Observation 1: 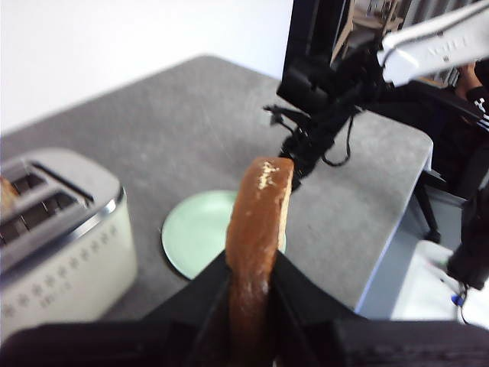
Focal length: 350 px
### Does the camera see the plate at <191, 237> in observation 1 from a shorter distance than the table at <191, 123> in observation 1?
Yep

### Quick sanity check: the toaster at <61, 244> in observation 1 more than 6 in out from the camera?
Yep

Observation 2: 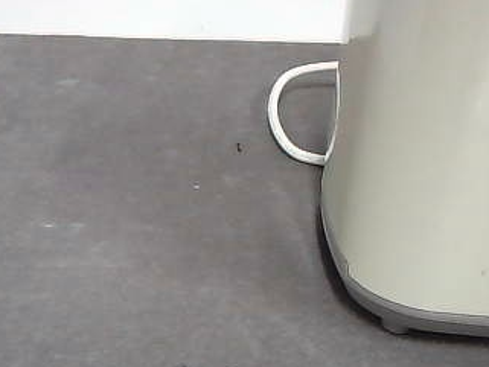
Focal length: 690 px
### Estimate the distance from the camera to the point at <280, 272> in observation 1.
4.1 in

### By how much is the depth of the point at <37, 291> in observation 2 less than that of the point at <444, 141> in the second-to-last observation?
42.6 in

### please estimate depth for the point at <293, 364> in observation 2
12.2 in

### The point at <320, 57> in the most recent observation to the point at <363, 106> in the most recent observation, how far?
16.6 in

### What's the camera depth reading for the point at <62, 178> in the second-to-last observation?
15.8 in

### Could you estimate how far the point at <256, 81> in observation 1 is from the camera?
41.9 in

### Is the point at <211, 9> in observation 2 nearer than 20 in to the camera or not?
Nope

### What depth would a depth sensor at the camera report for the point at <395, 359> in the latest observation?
12.4 in

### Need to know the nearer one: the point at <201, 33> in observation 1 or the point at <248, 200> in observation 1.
The point at <248, 200> in observation 1

